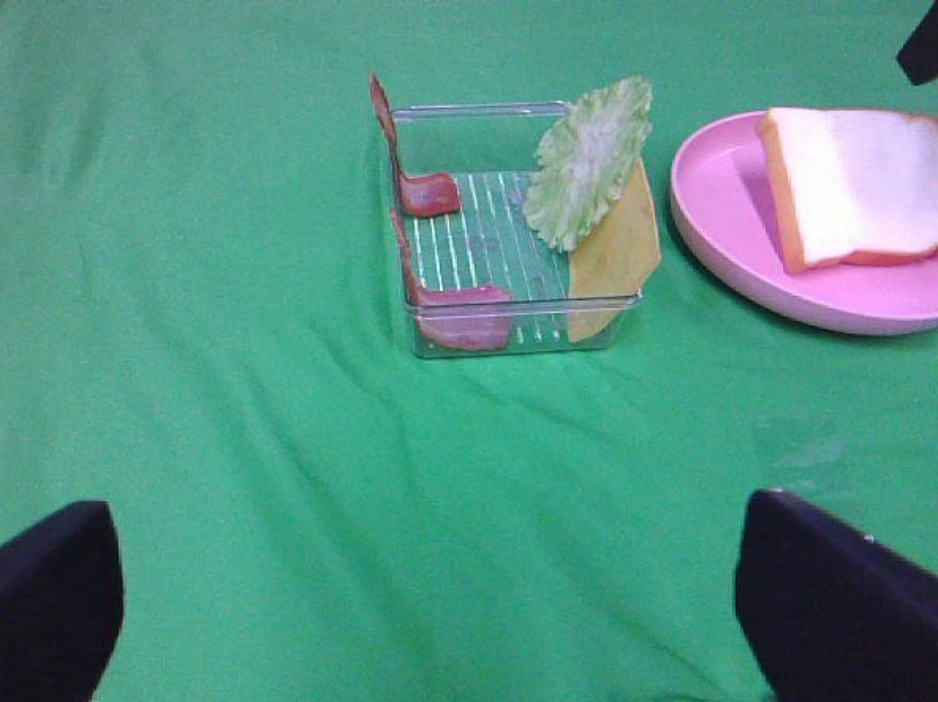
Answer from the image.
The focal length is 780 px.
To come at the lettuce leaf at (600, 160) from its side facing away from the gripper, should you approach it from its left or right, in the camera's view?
Right
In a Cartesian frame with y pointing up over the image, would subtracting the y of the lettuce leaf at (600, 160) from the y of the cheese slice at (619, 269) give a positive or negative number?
Negative
